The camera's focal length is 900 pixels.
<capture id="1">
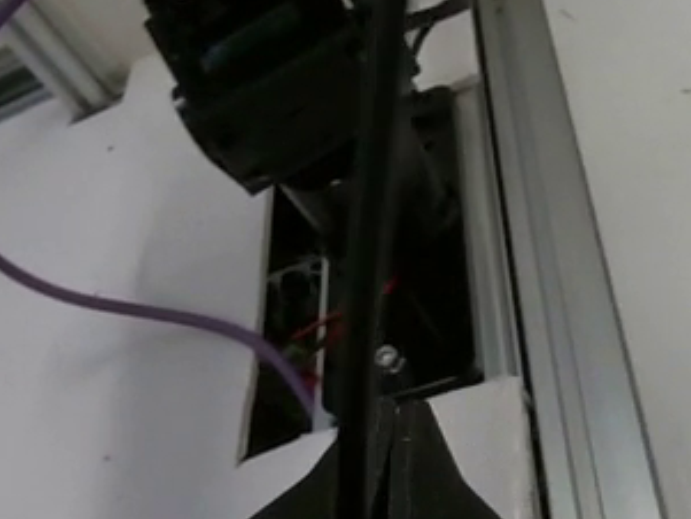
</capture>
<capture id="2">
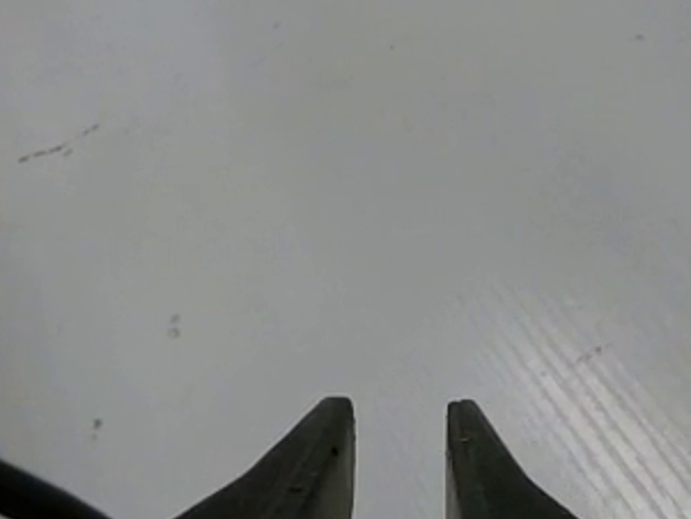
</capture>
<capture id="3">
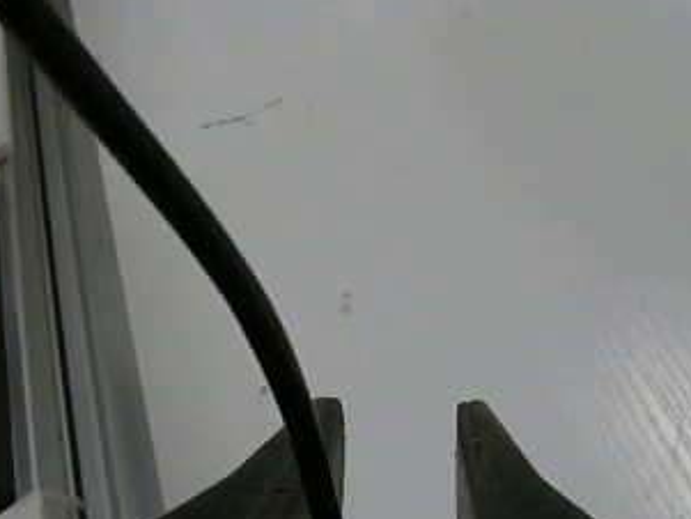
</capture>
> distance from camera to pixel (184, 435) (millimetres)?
310 mm
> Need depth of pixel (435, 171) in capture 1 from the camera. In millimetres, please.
408 mm
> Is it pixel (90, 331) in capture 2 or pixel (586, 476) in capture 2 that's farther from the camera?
pixel (90, 331) in capture 2
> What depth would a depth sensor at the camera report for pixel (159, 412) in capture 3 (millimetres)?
321 mm
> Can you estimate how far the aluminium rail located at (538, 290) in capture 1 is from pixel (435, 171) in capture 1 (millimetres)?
73 mm
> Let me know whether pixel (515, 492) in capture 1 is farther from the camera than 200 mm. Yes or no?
yes
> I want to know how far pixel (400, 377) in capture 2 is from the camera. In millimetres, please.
258 mm
